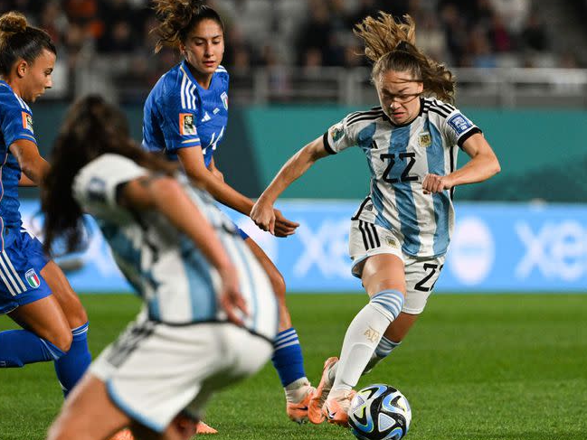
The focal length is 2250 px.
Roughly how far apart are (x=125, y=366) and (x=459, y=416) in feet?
21.1

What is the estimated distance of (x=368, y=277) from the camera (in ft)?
40.5

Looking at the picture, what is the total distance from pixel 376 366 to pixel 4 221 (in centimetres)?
739

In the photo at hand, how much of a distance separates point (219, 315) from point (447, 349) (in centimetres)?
1329

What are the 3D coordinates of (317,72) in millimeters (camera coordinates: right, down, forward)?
(365, -2286, 34968)

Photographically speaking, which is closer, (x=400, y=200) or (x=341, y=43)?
(x=400, y=200)

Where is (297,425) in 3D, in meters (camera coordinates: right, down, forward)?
(0.02, 1.15, 12.65)

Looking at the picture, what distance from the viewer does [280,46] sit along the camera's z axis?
3784cm

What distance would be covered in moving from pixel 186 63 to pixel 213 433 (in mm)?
1966

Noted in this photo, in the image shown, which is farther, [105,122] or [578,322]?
[578,322]

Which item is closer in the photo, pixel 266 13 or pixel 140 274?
pixel 140 274

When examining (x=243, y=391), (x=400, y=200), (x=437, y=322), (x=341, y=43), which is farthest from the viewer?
(x=341, y=43)

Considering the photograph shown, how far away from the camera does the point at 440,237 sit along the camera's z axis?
1272 centimetres

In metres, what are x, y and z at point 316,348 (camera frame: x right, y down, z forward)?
(0.20, 1.13, 19.92)

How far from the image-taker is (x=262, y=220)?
1159 cm

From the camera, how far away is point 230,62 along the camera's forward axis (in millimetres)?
34718

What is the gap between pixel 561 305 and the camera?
28.5 meters

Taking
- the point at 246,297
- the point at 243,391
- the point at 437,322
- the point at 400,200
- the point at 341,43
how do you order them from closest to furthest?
the point at 246,297, the point at 400,200, the point at 243,391, the point at 437,322, the point at 341,43

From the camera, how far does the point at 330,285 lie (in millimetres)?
30875

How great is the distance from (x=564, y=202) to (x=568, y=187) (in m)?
0.27

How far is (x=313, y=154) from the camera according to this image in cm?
1271

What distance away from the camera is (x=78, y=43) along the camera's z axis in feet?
112

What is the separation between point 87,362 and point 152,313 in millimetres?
4379
